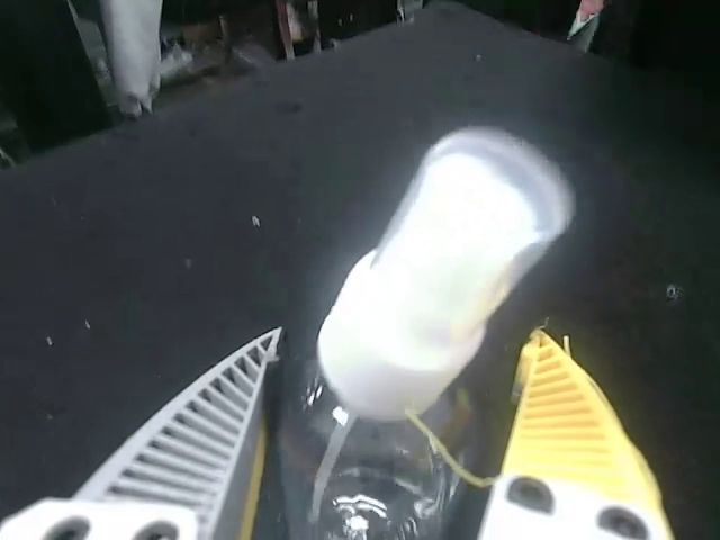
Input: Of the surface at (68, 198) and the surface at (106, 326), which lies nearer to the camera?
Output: It's the surface at (106, 326).
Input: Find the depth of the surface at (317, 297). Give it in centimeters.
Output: About 25.6cm from the camera.
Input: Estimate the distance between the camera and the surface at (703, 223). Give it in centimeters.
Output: Its depth is about 26.8cm.
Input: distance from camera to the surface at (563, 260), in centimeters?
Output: The camera is 26.0cm from the surface at (563, 260).
